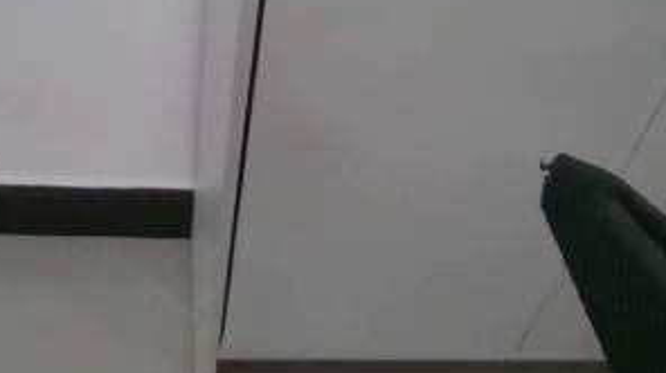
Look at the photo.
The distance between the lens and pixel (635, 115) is 0.41 m.
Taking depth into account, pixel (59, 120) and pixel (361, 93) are 0.36 m apart.
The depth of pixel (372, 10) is 0.34 m.
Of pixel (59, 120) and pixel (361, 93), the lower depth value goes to pixel (361, 93).
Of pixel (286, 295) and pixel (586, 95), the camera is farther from pixel (286, 295).
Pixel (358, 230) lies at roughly 0.44 m from the camera.
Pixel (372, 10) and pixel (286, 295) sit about 0.20 m from each other.
